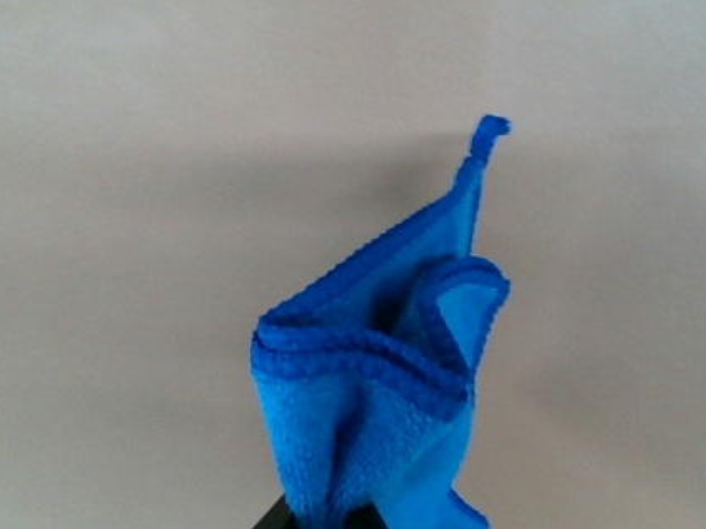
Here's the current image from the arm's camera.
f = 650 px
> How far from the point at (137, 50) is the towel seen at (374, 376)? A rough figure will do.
Straight-line distance, the towel seen at (374, 376) to the point at (137, 50): 32 cm.
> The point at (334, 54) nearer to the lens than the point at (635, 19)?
no
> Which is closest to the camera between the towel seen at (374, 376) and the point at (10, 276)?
For the towel seen at (374, 376) versus the point at (10, 276), closer to the camera is the towel seen at (374, 376).
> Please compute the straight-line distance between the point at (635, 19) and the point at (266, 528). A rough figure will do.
The actual distance between the point at (635, 19) and the point at (266, 528) is close to 28 cm.
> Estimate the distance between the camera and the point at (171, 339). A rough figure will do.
The point at (171, 339) lies at roughly 43 cm from the camera.
